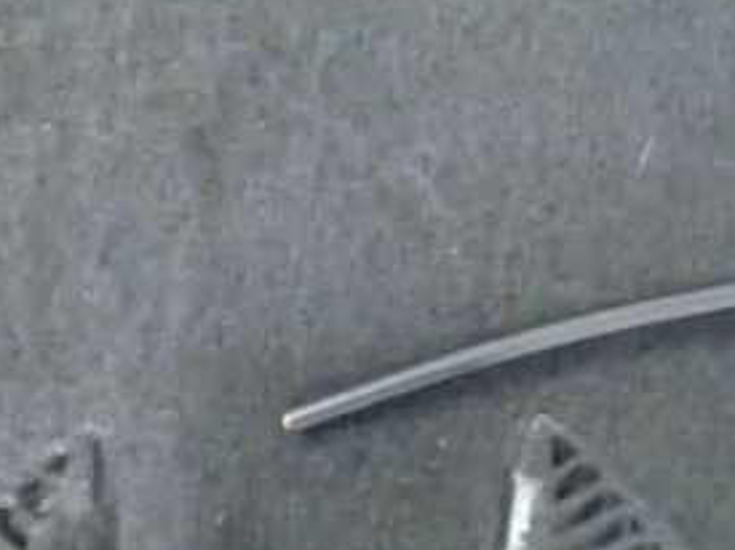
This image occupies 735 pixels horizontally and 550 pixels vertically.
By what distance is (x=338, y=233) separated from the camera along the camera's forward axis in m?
0.135

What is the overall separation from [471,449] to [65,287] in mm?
49

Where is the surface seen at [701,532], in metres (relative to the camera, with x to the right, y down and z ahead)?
(0.036, 0.028, 0.136)

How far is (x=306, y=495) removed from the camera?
0.438 feet

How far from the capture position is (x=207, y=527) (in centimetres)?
13.3

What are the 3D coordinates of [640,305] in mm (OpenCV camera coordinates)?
(29, 3, 136)

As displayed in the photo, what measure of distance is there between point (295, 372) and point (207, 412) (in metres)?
0.011

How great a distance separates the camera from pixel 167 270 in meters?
0.134

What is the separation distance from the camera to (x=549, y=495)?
0.370 feet

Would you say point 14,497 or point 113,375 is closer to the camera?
point 14,497

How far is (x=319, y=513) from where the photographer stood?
134 mm

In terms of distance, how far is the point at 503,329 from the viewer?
5.33 inches

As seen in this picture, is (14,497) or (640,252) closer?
(14,497)

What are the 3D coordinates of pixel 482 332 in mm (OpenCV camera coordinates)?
(13, 6, 135)

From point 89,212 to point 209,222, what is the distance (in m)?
0.014

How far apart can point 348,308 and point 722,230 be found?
0.041 m

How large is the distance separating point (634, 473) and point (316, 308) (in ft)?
0.127

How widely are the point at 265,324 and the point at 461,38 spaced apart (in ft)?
0.125

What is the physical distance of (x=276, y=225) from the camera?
135 millimetres

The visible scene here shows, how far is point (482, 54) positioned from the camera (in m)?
0.137
